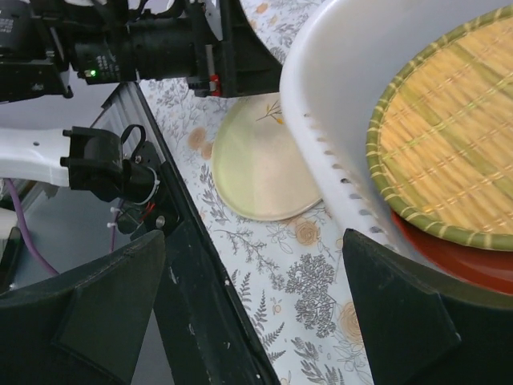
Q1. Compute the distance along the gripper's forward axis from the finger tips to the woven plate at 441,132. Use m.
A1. 0.101 m

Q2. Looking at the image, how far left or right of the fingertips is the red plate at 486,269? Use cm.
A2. right 13.2 cm

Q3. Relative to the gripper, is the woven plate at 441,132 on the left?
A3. no

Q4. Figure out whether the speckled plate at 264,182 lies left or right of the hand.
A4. right

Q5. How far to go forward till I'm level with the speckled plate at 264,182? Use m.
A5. 0.196 m

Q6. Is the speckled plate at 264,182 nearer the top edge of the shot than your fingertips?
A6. yes

